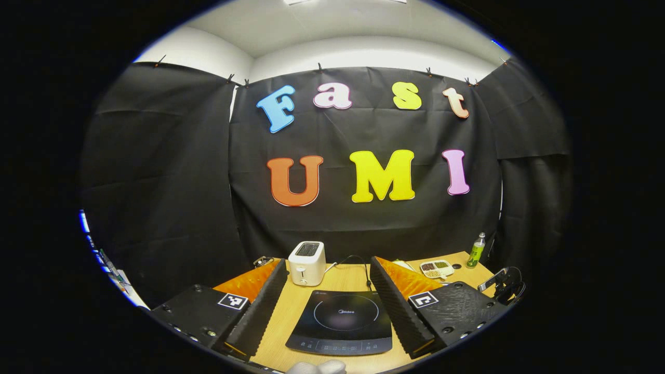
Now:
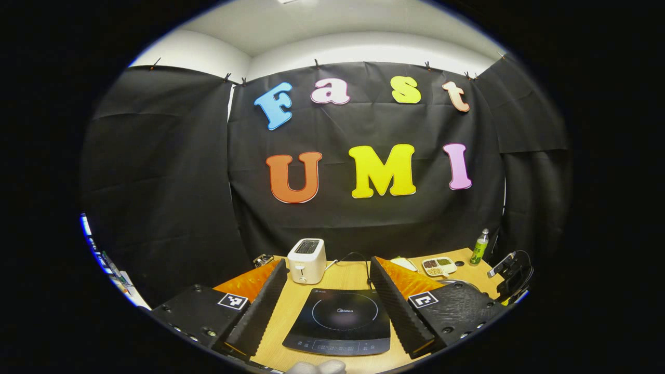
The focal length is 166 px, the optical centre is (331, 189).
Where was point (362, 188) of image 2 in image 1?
[362, 193]
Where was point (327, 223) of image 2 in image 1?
[327, 226]
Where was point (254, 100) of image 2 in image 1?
[257, 102]
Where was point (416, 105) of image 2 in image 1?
[417, 111]
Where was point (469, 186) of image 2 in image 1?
[467, 191]
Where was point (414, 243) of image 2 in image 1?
[412, 246]
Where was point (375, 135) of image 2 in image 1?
[376, 141]
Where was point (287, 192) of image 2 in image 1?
[287, 195]
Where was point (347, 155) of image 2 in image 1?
[348, 159]
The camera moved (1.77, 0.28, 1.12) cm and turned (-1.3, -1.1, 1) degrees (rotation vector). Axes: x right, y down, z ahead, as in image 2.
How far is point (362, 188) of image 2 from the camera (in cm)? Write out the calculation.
Match in image 1: (362, 193)
Lens distortion: small
Corrected for the turn = (362, 193) rotated by (1.3, 1.1, -1) degrees = (365, 189)
Disparity in x = 365 − 362 = 3 px, too small to triangulate
Estimated depth ≈ 80.1 cm
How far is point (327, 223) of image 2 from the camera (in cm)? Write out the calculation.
Match in image 1: (327, 226)
Lens distortion: small
Corrected for the turn = (327, 226) rotated by (1.3, 1.1, -1) degrees = (331, 222)
Disparity in x = 331 − 327 = 4 px, too small to triangulate
Estimated depth ≈ 82.1 cm
